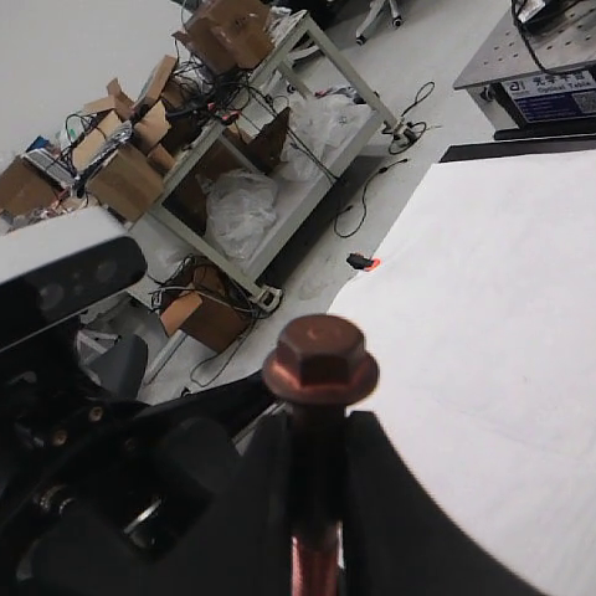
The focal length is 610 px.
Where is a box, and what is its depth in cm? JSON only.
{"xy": [126, 185], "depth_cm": 218.5}
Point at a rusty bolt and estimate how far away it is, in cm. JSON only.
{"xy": [319, 365], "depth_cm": 9.7}
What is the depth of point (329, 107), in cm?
272.3
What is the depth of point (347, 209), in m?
2.655
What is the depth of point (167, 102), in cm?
246.0
